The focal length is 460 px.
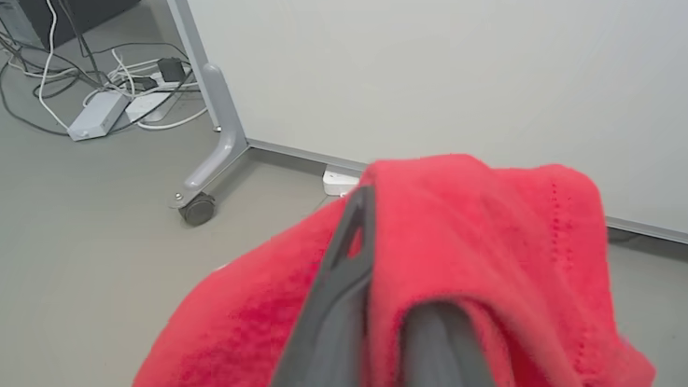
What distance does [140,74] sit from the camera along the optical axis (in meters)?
1.378

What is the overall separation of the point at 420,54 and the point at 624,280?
46.3 cm

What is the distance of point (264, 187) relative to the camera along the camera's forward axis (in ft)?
3.129

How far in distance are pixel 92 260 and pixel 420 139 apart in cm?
63.3

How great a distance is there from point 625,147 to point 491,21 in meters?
0.246

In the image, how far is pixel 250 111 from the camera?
0.894m

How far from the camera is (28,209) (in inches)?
39.98

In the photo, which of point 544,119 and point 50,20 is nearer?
point 544,119

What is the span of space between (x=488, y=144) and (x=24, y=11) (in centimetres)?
162.3

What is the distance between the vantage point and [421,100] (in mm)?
682

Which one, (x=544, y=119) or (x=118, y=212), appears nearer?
(x=544, y=119)

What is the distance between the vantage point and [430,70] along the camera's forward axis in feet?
2.104

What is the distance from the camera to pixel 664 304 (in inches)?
24.76

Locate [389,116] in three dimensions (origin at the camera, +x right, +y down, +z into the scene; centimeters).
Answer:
(7.3, -12.6, 73.3)

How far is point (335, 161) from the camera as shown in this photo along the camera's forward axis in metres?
0.873

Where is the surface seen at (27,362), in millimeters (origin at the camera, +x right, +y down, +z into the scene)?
(-482, 257, 732)

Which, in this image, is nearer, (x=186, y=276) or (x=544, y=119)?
(x=544, y=119)
